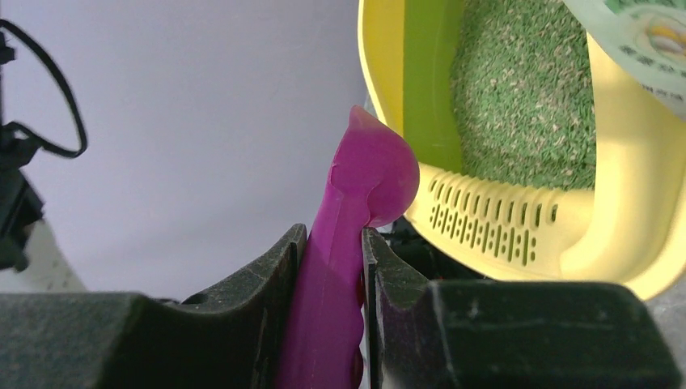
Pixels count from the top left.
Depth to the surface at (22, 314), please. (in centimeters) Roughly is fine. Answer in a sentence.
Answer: From where the picture was taken, the surface at (22, 314) is about 3 centimeters away.
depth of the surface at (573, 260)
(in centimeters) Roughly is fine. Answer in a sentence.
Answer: The estimated depth of the surface at (573, 260) from the camera is 21 centimeters.
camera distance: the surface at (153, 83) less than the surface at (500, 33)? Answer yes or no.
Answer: No.
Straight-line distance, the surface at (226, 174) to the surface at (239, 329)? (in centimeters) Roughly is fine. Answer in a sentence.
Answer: Going straight from the surface at (226, 174) to the surface at (239, 329) covers 61 centimeters.
